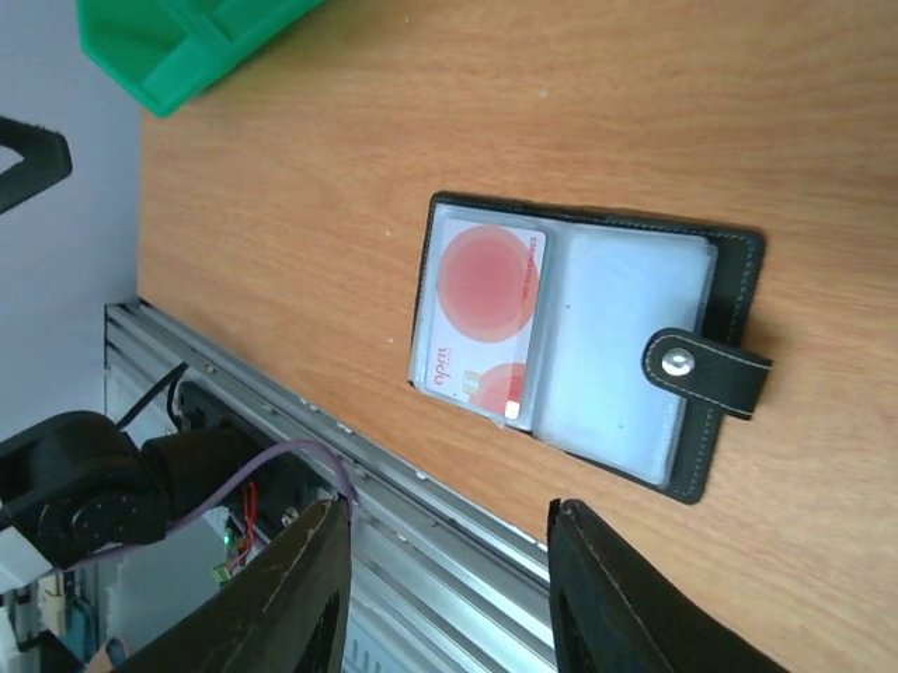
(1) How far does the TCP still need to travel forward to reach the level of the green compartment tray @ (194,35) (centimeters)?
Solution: 31.2 cm
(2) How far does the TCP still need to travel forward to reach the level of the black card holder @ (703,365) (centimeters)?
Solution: 8.7 cm
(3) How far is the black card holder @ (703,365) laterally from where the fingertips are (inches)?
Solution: 3.3 in right
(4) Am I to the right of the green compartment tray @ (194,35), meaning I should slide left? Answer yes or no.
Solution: Yes
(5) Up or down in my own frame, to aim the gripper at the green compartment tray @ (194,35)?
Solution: Up
